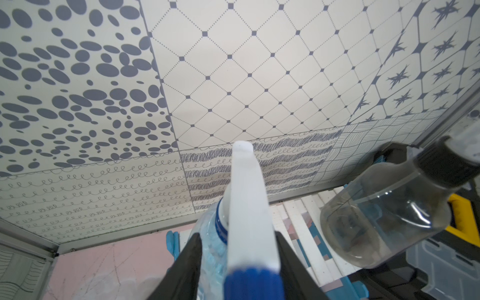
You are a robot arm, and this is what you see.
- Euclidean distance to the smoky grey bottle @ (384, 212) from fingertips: 15 centimeters
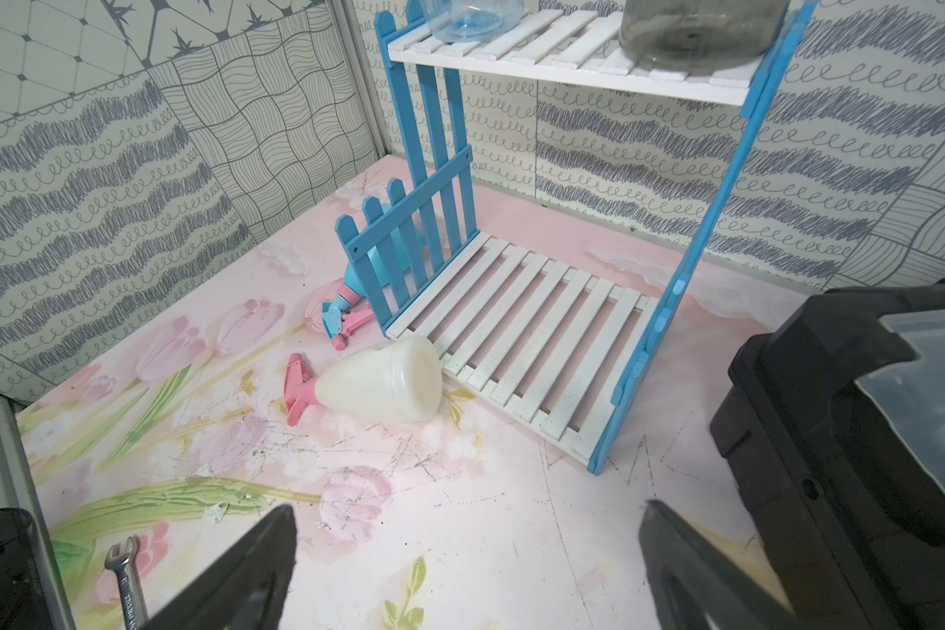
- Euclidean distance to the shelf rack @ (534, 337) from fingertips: 34 centimeters
